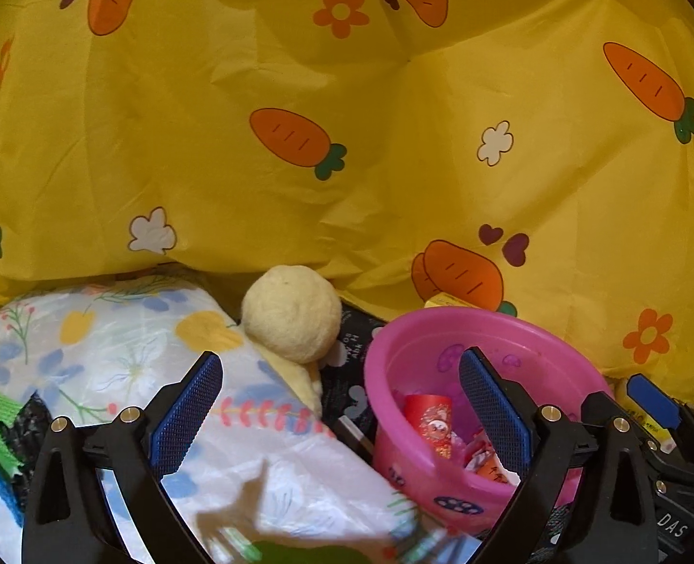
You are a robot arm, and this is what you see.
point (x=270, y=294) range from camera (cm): 37
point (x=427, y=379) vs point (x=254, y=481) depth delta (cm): 15
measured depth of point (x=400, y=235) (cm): 50
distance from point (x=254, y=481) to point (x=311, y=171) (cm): 43
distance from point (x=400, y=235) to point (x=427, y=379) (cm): 27
